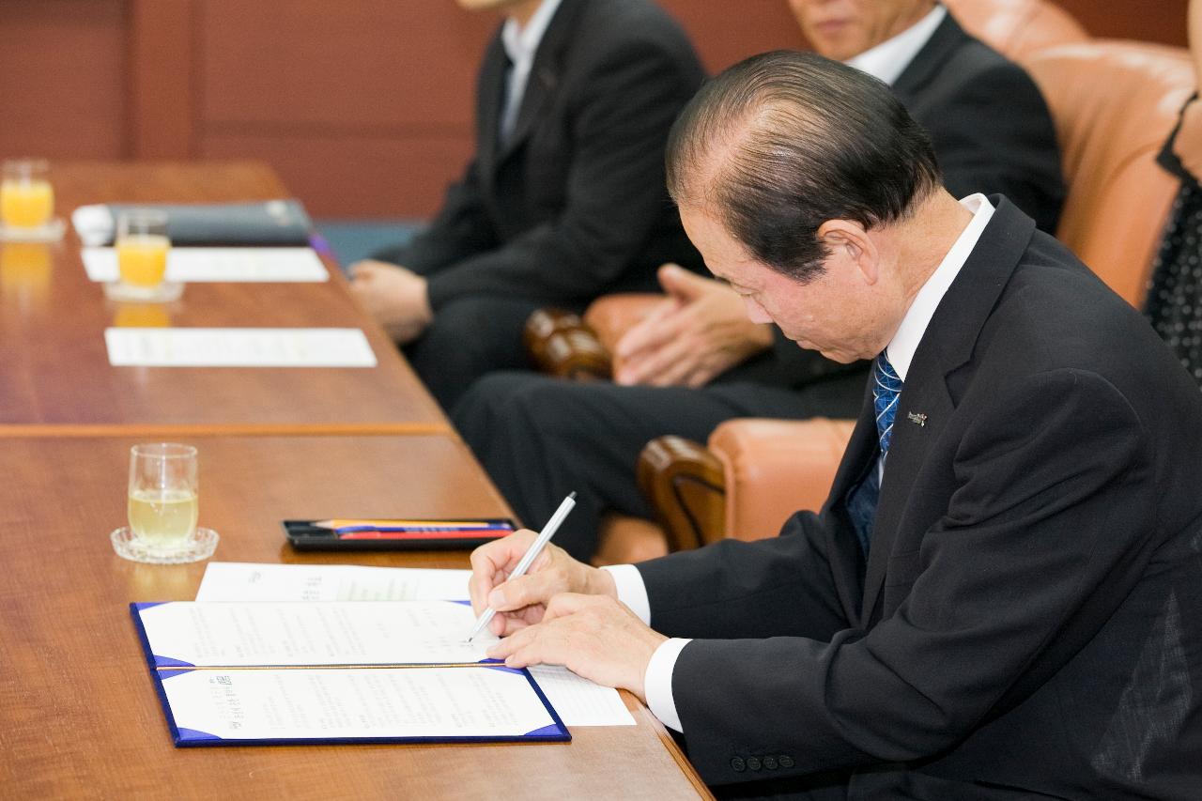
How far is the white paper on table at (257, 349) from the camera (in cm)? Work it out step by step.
Edges: (105, 347), (371, 347)
Actual size ≈ 26.8 cm
Size in pixels = 371 − 105 = 266 px
Focal length ≈ 3460 px
Depth = focal length × actual size ÷ size in pixels = 3460 × 26.8 ÷ 266 = 348.6 cm
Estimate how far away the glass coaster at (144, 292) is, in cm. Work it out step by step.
Edges: (104, 292), (183, 292)
Actual size ≈ 8.5 cm
Size in pixels = 183 − 104 = 79 px
Depth = focal length × actual size ÷ size in pixels = 3460 × 8.5 ÷ 79 = 372.3 cm
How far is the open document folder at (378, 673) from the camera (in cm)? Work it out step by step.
Edges: (151, 673), (529, 673)
Actual size ≈ 28.4 cm
Size in pixels = 529 − 151 = 378 px
Depth = focal length × actual size ÷ size in pixels = 3460 × 28.4 ÷ 378 = 260.0 cm
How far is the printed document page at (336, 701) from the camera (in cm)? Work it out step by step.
Edges: (164, 709), (548, 704)
Actual size ≈ 28.5 cm
Size in pixels = √((548 − 164)² + (709 − 704)²) = 384 px
Depth = focal length × actual size ÷ size in pixels = 3460 × 28.5 ÷ 384 = 256.8 cm
